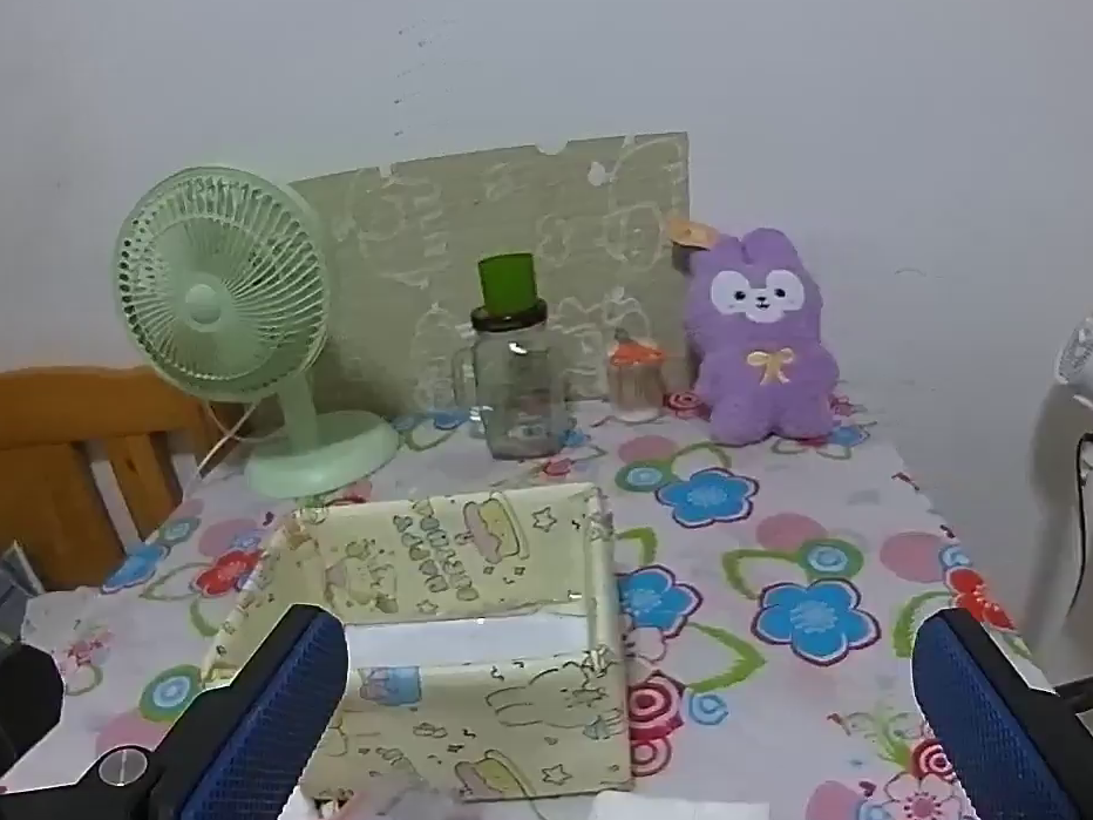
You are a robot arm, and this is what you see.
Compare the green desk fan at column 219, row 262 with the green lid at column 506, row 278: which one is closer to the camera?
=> The green desk fan
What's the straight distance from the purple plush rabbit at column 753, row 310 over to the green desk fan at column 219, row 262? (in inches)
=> 19 inches
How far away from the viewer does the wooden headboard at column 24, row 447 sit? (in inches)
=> 31 inches
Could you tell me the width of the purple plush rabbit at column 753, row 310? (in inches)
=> 5 inches
